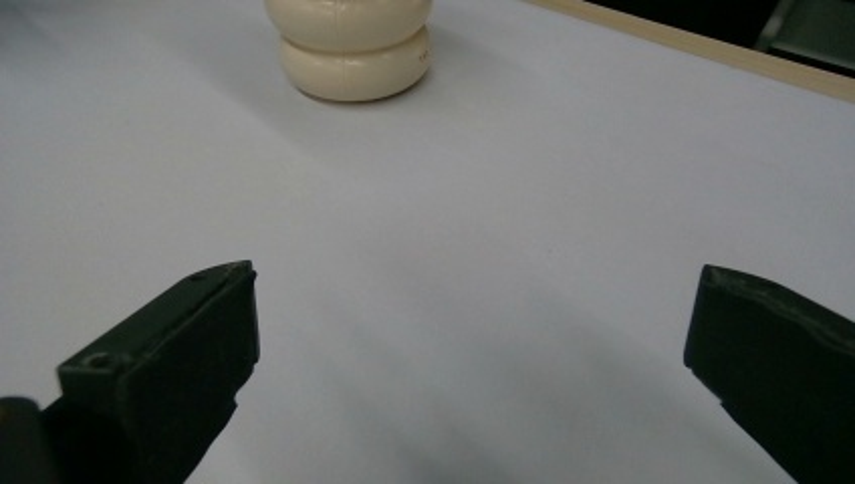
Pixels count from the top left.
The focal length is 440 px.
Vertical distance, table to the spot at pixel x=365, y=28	5.1 cm.
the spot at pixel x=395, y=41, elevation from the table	3.9 cm.
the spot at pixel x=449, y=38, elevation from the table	0.0 cm.
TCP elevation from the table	6.5 cm.
